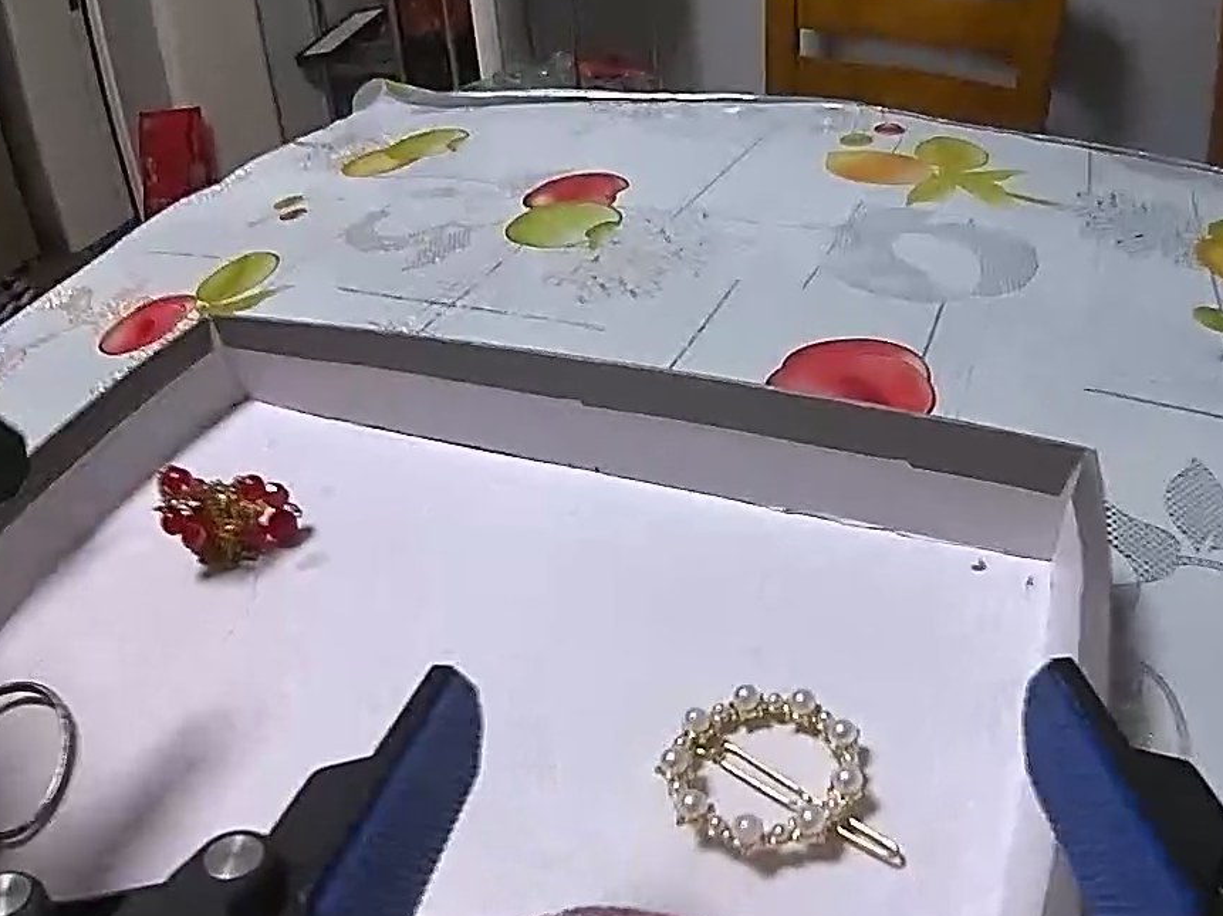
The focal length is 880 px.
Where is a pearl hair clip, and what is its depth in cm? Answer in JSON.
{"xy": [821, 817], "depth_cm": 16.0}
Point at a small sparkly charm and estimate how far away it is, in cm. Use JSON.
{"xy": [229, 521], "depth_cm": 21.8}
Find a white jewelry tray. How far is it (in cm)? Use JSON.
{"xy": [608, 541], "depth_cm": 22.6}
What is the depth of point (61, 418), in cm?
29.4
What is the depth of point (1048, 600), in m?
0.202
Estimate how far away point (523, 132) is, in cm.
51.7
